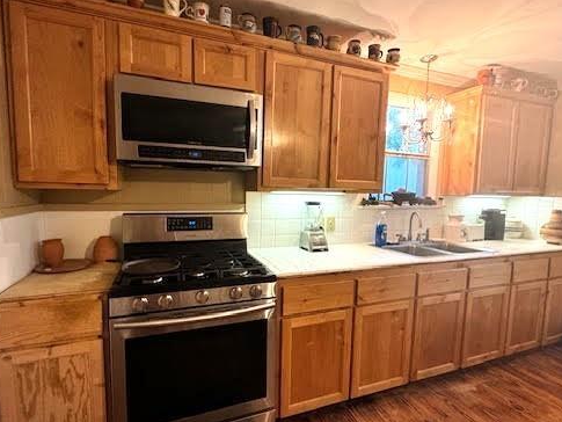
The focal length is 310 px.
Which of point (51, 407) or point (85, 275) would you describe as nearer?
point (51, 407)

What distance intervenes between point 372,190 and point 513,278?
4.50 feet

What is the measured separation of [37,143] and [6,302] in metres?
0.75

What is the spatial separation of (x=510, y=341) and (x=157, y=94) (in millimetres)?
3144

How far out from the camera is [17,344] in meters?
1.27

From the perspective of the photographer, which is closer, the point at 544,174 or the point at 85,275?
the point at 85,275

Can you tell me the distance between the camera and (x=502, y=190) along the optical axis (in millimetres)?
2871

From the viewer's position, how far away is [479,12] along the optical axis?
1.88m

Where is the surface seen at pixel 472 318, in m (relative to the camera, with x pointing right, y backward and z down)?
(1.43, -2.31, 0.80)

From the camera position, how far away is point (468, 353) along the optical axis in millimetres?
2322

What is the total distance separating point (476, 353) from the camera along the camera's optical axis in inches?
93.1

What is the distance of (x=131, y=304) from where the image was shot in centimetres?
137

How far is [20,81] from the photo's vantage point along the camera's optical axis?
4.78 feet

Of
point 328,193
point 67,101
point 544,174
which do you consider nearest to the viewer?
point 67,101

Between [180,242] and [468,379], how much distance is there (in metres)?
2.34

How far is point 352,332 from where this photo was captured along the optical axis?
189 centimetres

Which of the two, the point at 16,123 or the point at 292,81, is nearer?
the point at 16,123

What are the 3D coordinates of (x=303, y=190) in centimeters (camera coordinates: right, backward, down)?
(15, -215, -14)

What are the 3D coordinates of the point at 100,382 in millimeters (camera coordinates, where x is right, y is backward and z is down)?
(-829, -1394, 784)

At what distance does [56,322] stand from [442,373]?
2.47 metres

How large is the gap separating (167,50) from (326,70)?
972mm

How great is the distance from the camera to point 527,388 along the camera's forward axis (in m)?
2.20

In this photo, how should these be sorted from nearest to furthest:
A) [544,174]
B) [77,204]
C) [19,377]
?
[19,377]
[77,204]
[544,174]
